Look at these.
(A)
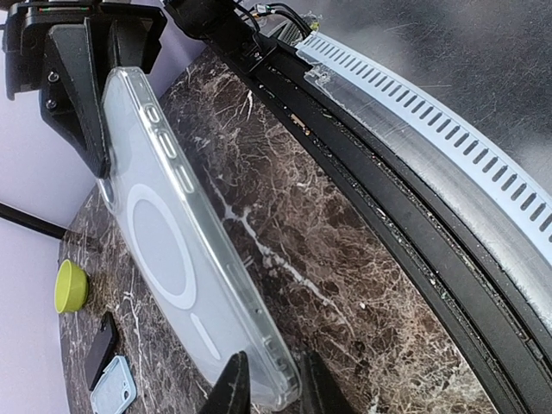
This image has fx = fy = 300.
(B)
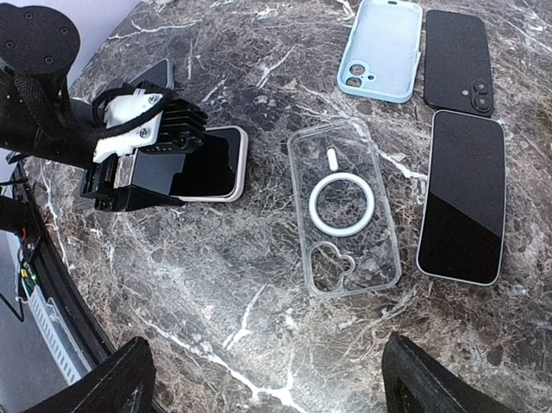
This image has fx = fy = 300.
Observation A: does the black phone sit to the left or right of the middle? Left
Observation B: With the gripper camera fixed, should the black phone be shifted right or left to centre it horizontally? Left
